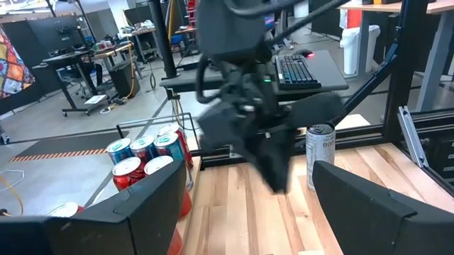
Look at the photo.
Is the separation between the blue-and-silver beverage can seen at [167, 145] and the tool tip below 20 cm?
no
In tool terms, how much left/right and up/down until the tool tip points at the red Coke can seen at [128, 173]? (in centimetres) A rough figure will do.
19 cm left, 16 cm down
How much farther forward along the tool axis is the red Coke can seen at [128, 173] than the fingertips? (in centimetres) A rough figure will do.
about 27 cm
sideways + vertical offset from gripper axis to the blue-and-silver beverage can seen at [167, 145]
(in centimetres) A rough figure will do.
13 cm left, 13 cm down
